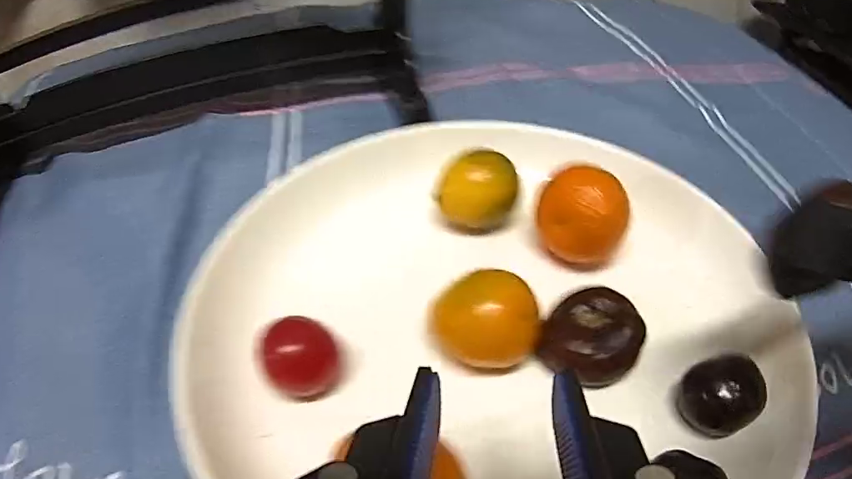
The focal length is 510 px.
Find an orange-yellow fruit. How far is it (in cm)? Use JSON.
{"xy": [485, 317], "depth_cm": 18.3}
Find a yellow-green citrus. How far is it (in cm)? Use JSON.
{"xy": [476, 199], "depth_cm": 23.7}
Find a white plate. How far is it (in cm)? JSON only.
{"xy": [220, 305], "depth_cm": 18.6}
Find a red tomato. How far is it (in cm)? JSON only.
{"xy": [299, 357], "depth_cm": 16.8}
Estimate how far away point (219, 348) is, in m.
0.18
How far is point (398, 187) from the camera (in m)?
0.26
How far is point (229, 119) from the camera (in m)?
0.33
